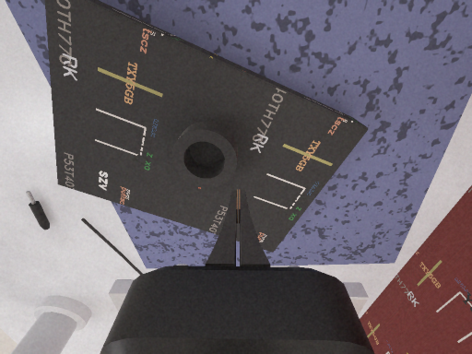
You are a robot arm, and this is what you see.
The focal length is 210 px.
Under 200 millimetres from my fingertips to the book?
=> yes
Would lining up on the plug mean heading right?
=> no
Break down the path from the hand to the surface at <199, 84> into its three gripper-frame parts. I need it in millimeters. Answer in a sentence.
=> Expressed in the hand's own frame, the displacement to the surface at <199, 84> is 28 millimetres left, 58 millimetres up and 55 millimetres forward.
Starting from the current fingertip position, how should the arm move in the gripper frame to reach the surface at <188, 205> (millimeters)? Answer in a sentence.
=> Relative to the jaws and in their own frame, the surface at <188, 205> is 50 millimetres left, 53 millimetres down and 57 millimetres forward.
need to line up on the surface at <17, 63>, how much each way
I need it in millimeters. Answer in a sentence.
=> The gripper is lined up with the surface at <17, 63> once it moves 187 millimetres left and 70 millimetres up.
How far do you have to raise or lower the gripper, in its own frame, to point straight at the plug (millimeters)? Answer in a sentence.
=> According to the wrist camera, the plug sits relative to the claw's center line at 91 millimetres down.
